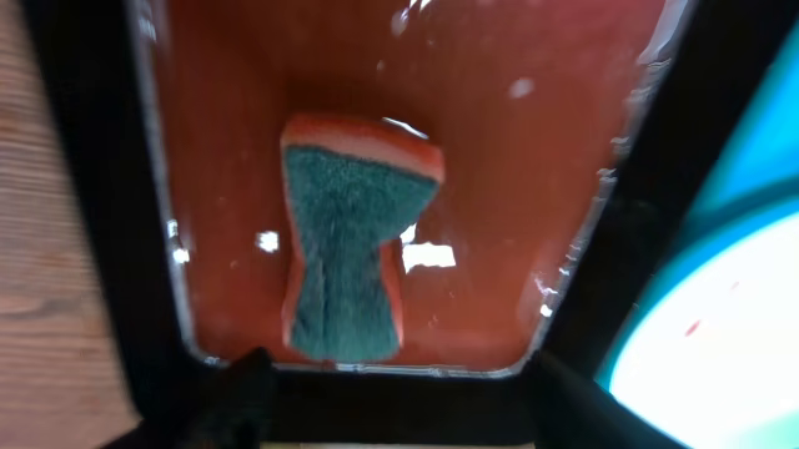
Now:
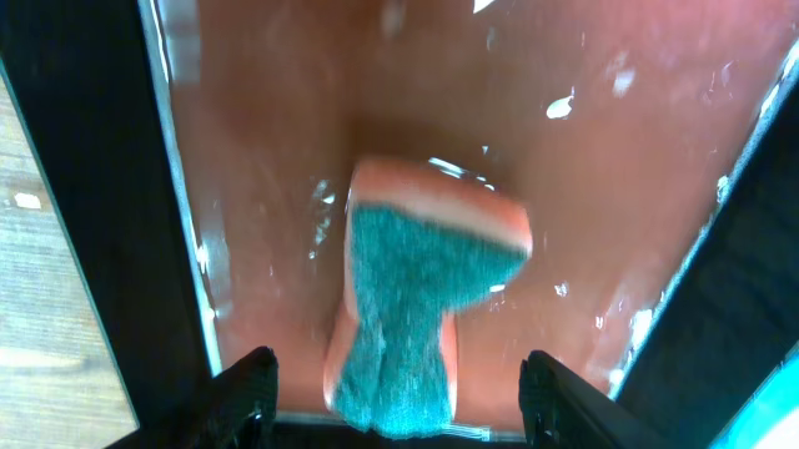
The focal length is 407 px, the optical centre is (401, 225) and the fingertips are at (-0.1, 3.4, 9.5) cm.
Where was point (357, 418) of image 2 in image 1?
[312, 354]
